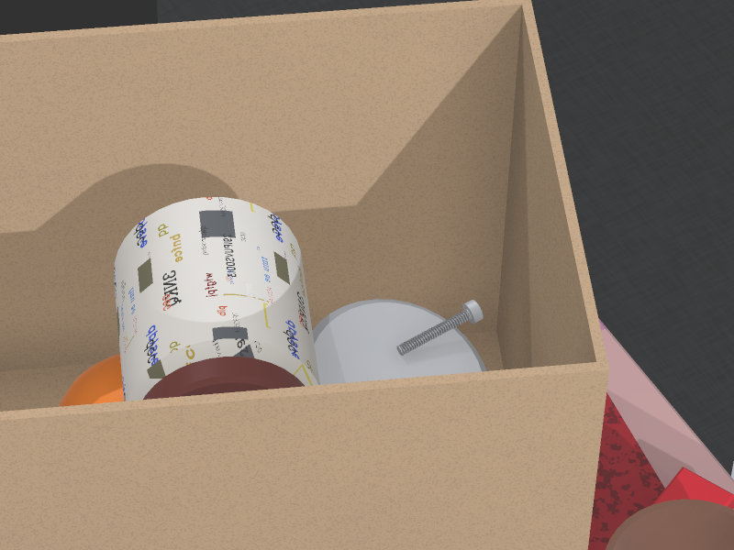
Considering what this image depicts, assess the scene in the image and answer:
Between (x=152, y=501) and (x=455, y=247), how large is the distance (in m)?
0.26

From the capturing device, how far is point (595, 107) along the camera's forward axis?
9.301ft

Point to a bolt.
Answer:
(444, 326)

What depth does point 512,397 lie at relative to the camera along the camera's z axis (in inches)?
51.48

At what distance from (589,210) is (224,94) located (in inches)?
52.70

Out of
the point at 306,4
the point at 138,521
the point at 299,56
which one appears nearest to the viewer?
the point at 138,521

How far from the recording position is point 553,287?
55.11 inches

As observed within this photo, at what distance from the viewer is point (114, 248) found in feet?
4.97

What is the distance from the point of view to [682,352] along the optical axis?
267.0cm

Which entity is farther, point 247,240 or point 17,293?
point 17,293

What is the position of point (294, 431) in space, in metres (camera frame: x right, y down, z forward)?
(-0.028, 0.060, 1.307)

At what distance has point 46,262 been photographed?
1.52 meters

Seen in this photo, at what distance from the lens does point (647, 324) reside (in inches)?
105.81

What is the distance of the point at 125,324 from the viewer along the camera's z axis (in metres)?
1.41

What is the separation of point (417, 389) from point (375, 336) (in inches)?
6.17

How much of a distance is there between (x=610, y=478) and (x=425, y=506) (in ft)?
0.68

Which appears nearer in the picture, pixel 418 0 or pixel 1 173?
pixel 1 173

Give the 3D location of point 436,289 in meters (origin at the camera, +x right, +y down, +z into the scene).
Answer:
(0.032, 0.007, 1.563)
